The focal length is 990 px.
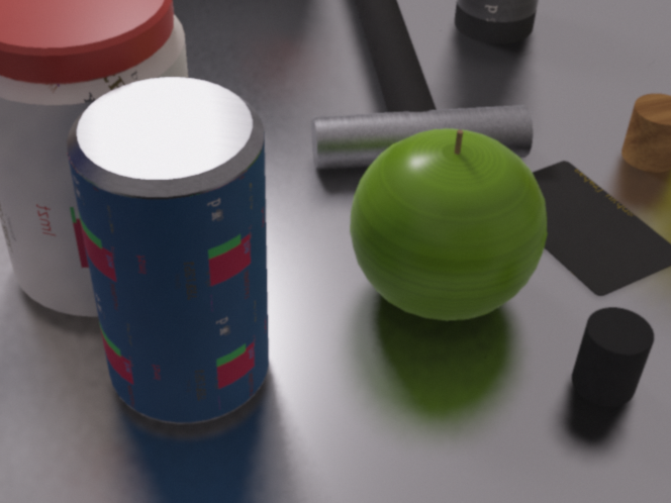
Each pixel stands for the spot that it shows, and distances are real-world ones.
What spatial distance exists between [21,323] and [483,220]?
0.202 meters

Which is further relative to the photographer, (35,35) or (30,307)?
(30,307)

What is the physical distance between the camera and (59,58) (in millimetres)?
338

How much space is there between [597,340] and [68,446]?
0.208m

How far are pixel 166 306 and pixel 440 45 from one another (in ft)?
1.072

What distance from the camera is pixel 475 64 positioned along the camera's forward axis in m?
0.590

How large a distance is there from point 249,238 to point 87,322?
12.3 cm

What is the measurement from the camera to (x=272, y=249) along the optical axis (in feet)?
1.520

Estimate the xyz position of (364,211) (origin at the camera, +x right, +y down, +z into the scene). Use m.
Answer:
(0.012, -0.016, 0.402)

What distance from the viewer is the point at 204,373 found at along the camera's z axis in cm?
36.4

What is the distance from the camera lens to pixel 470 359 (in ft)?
1.368

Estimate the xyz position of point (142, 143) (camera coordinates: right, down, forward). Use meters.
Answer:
(-0.063, -0.035, 0.318)

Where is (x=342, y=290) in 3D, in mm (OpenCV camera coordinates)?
(3, 18, 445)

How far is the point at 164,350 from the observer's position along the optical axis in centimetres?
35.3

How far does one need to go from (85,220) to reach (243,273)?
0.057 meters

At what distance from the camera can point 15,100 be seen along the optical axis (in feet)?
1.141

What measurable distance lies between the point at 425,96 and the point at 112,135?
236mm

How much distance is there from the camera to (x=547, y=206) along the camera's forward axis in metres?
0.492

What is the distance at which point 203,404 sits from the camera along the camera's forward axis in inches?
14.78
